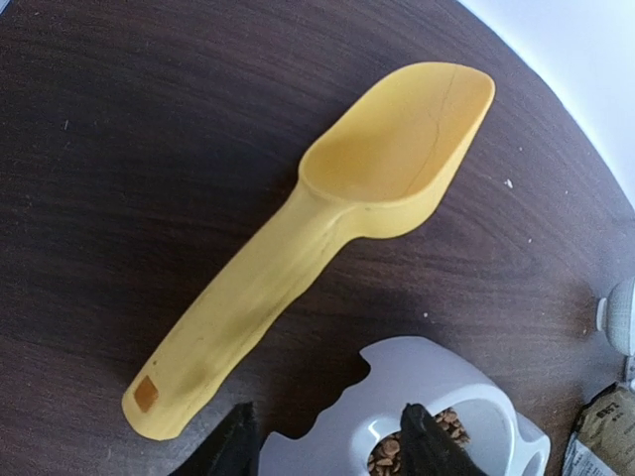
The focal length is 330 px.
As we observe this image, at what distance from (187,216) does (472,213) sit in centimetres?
18.2

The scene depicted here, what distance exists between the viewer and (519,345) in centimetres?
24.3

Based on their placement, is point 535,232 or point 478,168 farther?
point 535,232

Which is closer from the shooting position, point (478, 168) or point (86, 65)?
point (86, 65)

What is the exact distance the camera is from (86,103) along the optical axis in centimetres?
11.1

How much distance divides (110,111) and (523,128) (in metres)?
0.33

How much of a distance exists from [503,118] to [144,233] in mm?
286

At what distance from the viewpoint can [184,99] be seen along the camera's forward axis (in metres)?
0.13

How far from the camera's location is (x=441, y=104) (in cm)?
13.3

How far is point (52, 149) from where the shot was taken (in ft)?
0.34

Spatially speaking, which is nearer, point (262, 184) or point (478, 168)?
point (262, 184)

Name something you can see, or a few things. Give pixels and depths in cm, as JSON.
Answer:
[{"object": "yellow scoop", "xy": [327, 227], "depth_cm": 11.2}]

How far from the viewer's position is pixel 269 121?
0.15 meters

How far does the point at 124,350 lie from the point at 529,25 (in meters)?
0.45

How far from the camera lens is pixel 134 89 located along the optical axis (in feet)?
0.40

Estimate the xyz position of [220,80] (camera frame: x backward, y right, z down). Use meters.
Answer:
(-0.140, -0.050, -0.080)

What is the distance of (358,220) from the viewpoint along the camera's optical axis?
0.12 metres

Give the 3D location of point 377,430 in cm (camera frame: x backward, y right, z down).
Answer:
(-11.9, 2.0, 7.3)
